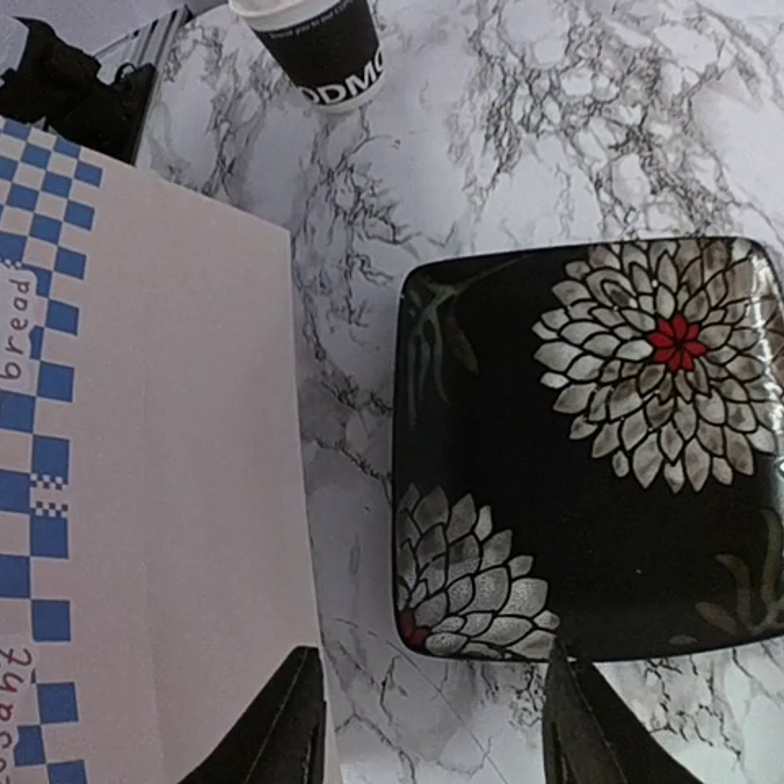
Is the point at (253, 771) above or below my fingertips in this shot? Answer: The point at (253, 771) appears below the fingertips in the shot.
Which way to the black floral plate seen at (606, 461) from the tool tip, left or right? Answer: Right, that's it.
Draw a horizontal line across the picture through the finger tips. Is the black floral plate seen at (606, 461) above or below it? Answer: In the picture, the black floral plate seen at (606, 461) is above the finger tips.
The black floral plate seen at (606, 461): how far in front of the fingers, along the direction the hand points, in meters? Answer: Around 0.15 meters forward.
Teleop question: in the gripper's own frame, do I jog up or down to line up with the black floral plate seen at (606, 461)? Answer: Shift down.
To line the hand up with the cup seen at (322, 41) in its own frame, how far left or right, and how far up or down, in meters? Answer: It's 0.07 meters left and 0.15 meters up in the gripper's frame.
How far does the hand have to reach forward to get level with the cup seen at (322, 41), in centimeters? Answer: 31 centimeters ahead.
